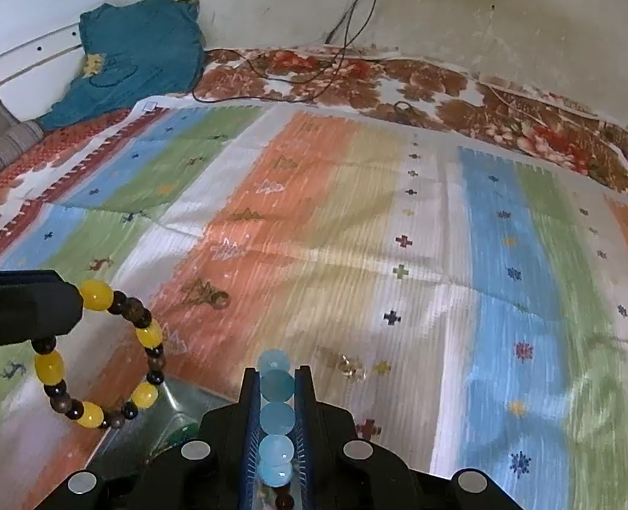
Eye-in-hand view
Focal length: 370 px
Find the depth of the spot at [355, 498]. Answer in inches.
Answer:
Close to 2.5 inches.
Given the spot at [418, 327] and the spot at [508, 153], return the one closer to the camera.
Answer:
The spot at [418, 327].
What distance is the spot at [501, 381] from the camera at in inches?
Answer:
11.4 inches from the camera.
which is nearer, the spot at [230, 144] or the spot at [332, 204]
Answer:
That's the spot at [332, 204].
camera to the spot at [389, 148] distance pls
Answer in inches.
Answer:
Roughly 23.6 inches from the viewpoint.
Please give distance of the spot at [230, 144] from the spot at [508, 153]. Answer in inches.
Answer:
Straight line: 20.8 inches.
